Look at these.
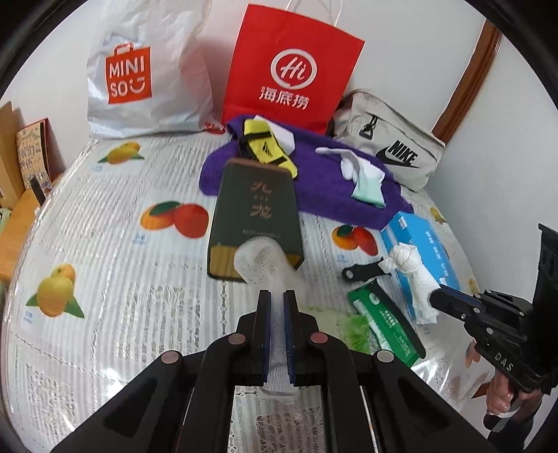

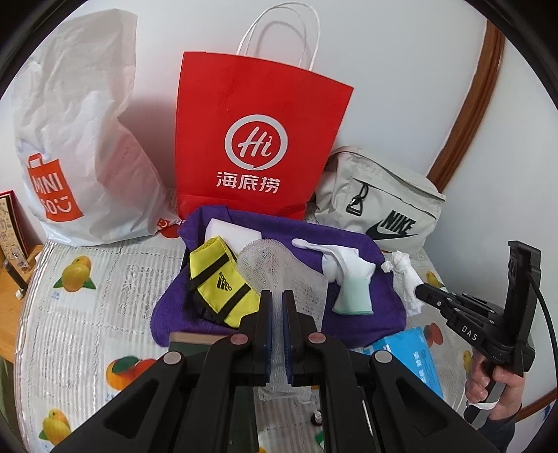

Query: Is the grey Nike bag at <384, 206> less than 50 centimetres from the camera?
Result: Yep.
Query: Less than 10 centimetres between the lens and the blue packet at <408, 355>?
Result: Nope.
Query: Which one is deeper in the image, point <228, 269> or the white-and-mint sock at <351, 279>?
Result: white-and-mint sock at <351, 279>
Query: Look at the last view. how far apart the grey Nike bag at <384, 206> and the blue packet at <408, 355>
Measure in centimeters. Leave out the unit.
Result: 28
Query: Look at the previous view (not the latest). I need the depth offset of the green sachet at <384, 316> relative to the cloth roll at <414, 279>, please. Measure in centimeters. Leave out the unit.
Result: 6
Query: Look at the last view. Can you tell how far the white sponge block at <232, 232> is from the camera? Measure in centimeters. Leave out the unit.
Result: 29
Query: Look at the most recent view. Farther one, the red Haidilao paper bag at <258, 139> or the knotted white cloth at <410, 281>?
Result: red Haidilao paper bag
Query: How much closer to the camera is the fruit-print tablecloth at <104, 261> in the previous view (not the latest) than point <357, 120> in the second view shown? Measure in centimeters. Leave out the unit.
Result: 22
